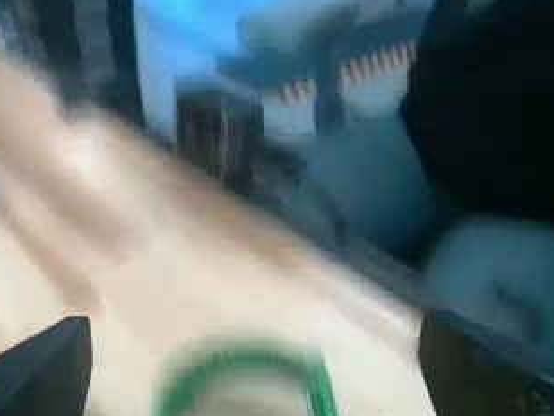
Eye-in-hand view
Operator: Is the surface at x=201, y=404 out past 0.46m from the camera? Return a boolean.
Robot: False
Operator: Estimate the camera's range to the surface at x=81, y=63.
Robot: The distance between the lens and the surface at x=81, y=63 is 70.2cm.
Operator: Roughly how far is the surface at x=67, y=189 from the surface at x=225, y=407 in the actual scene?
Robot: Taking depth into account, the surface at x=67, y=189 and the surface at x=225, y=407 are 17.7cm apart.
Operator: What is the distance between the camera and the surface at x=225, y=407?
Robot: The depth of the surface at x=225, y=407 is 22.1cm.
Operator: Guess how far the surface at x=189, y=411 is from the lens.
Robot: Relative to the camera, the surface at x=189, y=411 sits at a depth of 21.6cm.
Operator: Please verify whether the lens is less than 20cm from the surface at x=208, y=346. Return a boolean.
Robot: False
